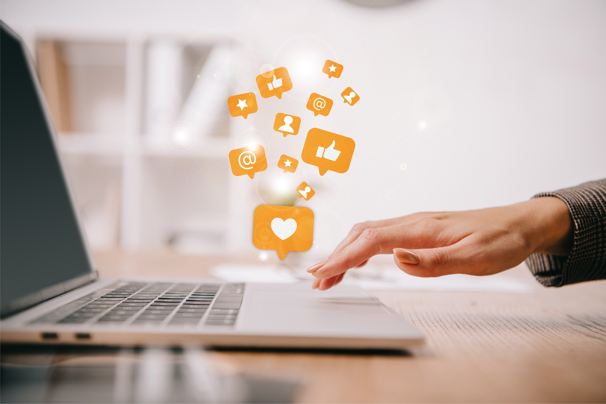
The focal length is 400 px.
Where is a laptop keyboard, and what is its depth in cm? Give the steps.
Position in the image: (154, 305)
Edge pixels: (32, 321), (240, 299)
Size in pixels = sqrt((240 - 32)**2 + (321 - 299)**2) = 209 px
Actual size ~ 12.1 cm
Distance from the camera = focal length * actual size / size in pixels = 400 * 12.1 / 209 = 23.2 cm
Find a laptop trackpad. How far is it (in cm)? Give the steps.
Position in the image: (317, 312)
Edge pixels: (245, 305), (404, 321)
Size in pixels = sqrt((404 - 245)**2 + (321 - 305)**2) = 160 px
Actual size ~ 9.1 cm
Distance from the camera = focal length * actual size / size in pixels = 400 * 9.1 / 160 = 22.8 cm
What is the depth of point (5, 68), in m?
0.25
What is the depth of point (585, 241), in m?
0.28
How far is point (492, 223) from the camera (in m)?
0.28
